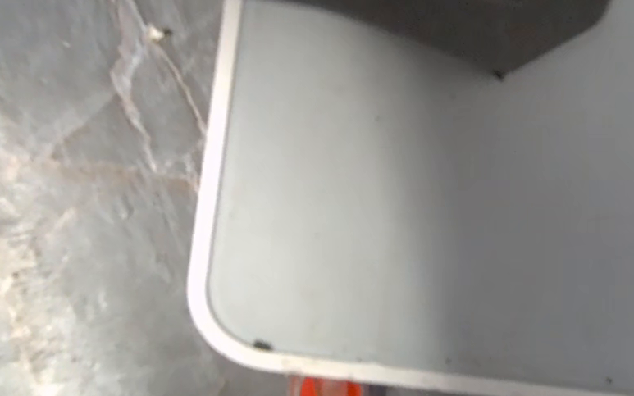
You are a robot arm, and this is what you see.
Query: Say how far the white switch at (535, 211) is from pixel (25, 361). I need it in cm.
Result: Just about 9 cm.
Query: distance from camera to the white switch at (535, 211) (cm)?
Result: Maybe 8 cm.
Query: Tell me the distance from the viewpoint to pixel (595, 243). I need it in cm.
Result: Looks like 8 cm.
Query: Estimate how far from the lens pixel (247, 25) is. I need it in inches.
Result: 3 in.
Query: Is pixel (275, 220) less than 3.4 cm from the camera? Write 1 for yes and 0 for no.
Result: 0
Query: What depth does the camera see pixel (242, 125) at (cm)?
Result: Estimated at 8 cm.
